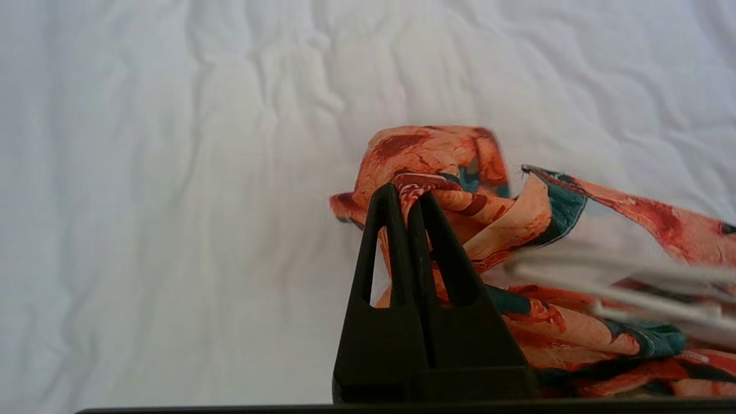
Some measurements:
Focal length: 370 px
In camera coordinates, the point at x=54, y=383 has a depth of 11 inches.
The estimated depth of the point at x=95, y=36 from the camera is 14 inches.
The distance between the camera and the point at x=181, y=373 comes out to 12 inches.
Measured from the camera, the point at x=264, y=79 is 14 inches away.
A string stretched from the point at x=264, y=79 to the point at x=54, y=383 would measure 12 inches.
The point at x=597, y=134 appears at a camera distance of 14 inches.
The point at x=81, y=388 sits 11 inches from the camera.
